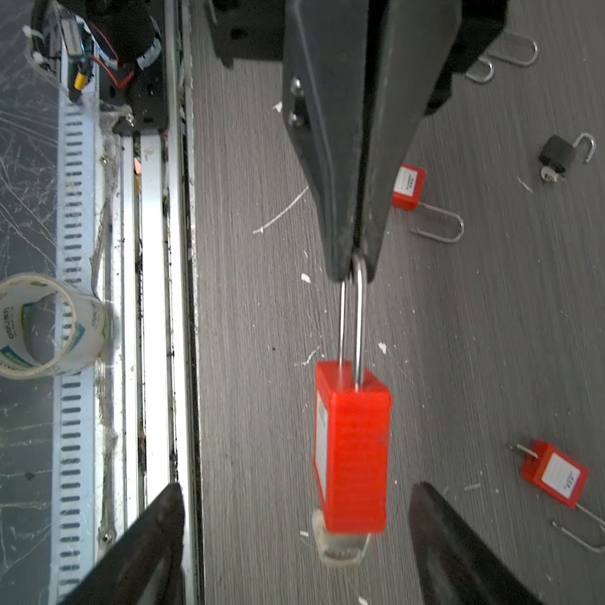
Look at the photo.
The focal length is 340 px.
Q1. Compared with the red padlock seen at x=353, y=449, does the silver key seen at x=341, y=543 have more room between it and the photo's bottom edge? Format: JSON
A1. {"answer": "no"}

Q2. Counting the silver key seen at x=341, y=543 and the tape roll seen at x=38, y=323, how many lie further left in the image than the tape roll seen at x=38, y=323: none or one? Format: JSON
A2. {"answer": "none"}

Q3. If the image were spun half a turn in its own plane, would the silver key seen at x=341, y=543 lie to the left or right of the tape roll seen at x=38, y=323? Format: JSON
A3. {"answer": "left"}

Q4. Suppose the wrist-camera picture is spun 180 degrees. Of the silver key seen at x=341, y=543 or the tape roll seen at x=38, y=323, which ends up closer to the image's top? Format: JSON
A4. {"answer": "the silver key"}

